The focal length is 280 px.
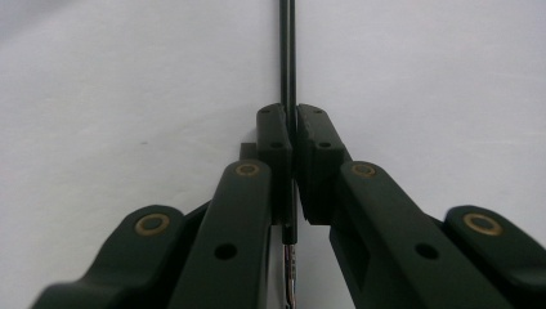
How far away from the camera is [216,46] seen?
10.7 centimetres

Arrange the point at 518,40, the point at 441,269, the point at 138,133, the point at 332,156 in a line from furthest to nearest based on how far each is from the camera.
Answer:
the point at 518,40, the point at 138,133, the point at 332,156, the point at 441,269

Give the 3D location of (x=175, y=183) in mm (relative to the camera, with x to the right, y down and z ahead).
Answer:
(-36, 11, 104)

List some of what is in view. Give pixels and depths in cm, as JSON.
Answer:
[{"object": "rod", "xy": [287, 58], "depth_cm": 10.8}]

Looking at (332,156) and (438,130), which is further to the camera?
(438,130)

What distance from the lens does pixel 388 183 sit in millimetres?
73

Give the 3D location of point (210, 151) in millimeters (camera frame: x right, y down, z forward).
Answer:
(-24, -1, 106)

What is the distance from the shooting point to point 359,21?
0.377 ft

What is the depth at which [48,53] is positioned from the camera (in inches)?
3.86

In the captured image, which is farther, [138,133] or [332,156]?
[138,133]

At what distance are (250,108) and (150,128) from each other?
0.124 feet

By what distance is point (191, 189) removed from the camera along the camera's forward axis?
0.344 feet

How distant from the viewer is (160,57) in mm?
104

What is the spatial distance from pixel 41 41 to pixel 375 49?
12.5 centimetres

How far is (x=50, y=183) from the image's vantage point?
0.098 metres

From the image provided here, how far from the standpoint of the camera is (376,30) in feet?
0.380

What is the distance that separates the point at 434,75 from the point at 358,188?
0.264 ft

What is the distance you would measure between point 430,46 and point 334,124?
0.055 meters
